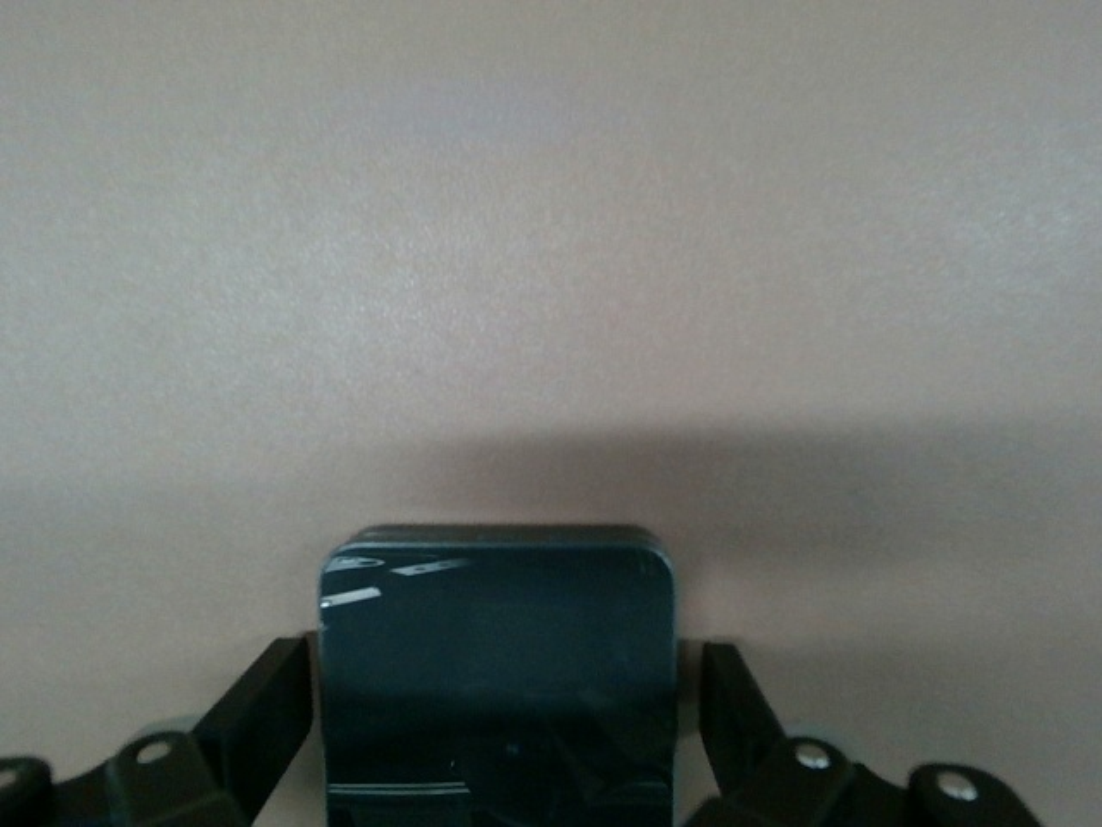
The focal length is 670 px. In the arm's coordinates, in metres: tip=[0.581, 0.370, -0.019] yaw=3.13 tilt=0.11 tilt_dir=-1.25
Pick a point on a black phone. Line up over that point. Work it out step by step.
Black phone: at (500, 674)
Where the gripper would land: (511, 658)
Error right in the image ≈ 0.000 m
Error up in the image ≈ 0.008 m (as if seen from straight overhead; perspective puts the point's pixel below the landing spot)
Image right, in the arm's axes = (cos(yaw), sin(yaw)) = (cos(3.13), sin(3.13)) = (-1.000, 0.012)
Image up, in the arm's axes = (-sin(yaw), cos(yaw)) = (-0.012, -1.000)
Move = error right × image right + error up × image up = 0.000 × (-1.000, 0.012) + 0.008 × (-0.012, -1.000) = (0.000, -0.008) m
Goal = tip + move = (0.581, 0.370) + (0.000, -0.008) = (0.581, 0.362) m
Length of the move = √(0.000² + (-0.008)²) = 0.008 m
Lined up already (within 0.02 m)? 0.008 < 0.02, so yes
